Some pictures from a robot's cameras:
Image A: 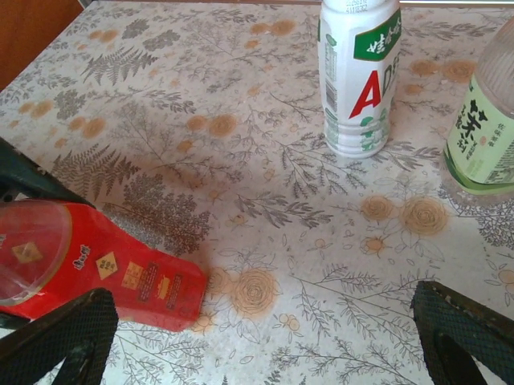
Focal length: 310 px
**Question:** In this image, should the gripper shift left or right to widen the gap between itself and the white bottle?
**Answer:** Left.

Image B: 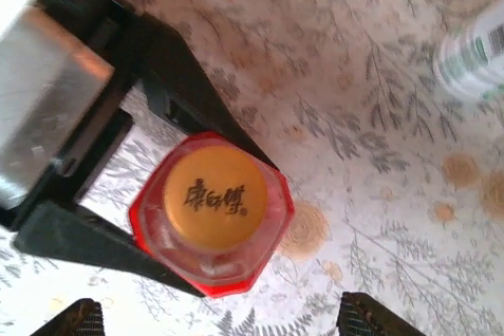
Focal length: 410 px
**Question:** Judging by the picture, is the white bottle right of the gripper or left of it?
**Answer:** Right.

